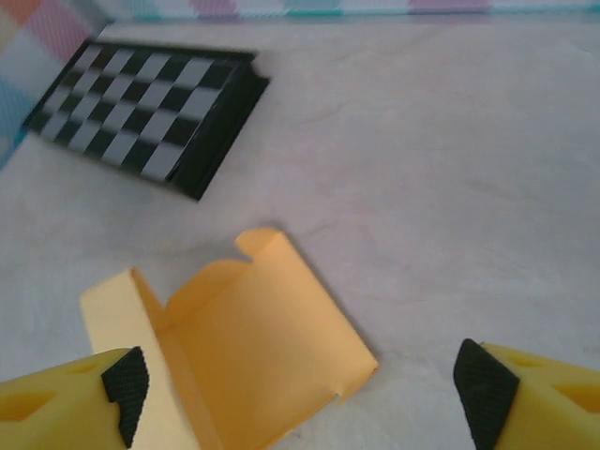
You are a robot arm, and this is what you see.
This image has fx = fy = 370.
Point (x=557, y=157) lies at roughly 294 millimeters from the camera.
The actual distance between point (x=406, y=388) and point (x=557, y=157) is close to 219 millimeters.
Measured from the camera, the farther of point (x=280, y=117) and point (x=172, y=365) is point (x=280, y=117).
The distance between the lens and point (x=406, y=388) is 266 millimeters.
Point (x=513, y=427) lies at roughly 71 millimeters from the camera.
